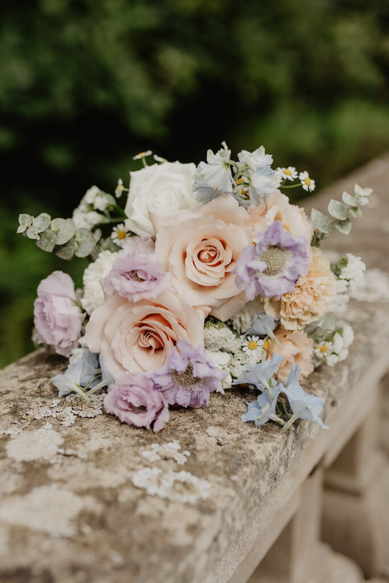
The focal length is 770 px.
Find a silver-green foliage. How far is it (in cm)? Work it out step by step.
Pixel: (58, 235)
Edges: (19, 222), (94, 246)
Apparent size = sqrt((94 - 19)^2 + (246 - 222)^2) = 79 px
Real size: about 6.5 cm
Depth = focal length * real size / apparent size = 770 * 6.5 / 79 = 63.4 cm
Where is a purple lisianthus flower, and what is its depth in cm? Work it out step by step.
Pixel: (57, 313)
Edges: (54, 271), (62, 356)
Apparent size = sqrt((62 - 54)^2 + (356 - 271)^2) = 85 px
Real size: about 6.9 cm
Depth = focal length * real size / apparent size = 770 * 6.9 / 85 = 62.5 cm
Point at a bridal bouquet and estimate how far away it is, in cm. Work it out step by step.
Pixel: (198, 288)
Edges: (35, 309), (361, 268)
Apparent size = sqrt((361 - 35)^2 + (309 - 268)^2) = 329 px
Real size: about 24.3 cm
Depth = focal length * real size / apparent size = 770 * 24.3 / 329 = 56.9 cm
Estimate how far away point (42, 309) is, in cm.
62.7
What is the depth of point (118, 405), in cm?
54.3
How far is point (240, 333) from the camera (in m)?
0.596
